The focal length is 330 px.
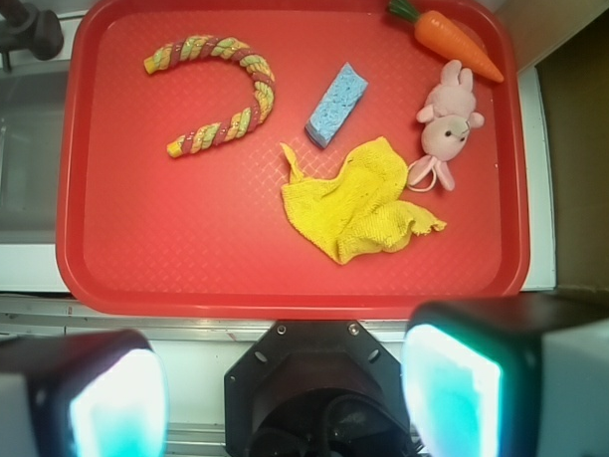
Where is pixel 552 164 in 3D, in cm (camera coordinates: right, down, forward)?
(24.7, -6.3, 32.0)

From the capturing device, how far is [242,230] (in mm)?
291

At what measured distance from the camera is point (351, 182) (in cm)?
29.2

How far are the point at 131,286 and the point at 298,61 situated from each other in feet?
0.843

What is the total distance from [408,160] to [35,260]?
0.362 m

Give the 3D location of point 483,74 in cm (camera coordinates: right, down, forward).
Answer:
(16.9, -14.5, 30.6)

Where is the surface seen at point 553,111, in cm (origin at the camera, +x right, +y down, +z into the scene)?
(24.6, -11.6, 31.4)

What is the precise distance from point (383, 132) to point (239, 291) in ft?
0.637

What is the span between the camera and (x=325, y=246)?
0.950ft

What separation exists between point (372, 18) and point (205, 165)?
0.217 meters

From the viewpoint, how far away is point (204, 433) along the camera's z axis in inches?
11.05

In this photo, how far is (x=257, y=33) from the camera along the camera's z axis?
1.006 feet

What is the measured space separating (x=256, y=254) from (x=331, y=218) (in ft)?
0.242

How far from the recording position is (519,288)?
292 mm

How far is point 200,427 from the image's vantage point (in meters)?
0.281

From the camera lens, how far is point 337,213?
29.0 cm

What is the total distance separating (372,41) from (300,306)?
10.14 inches

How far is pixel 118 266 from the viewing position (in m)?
0.281
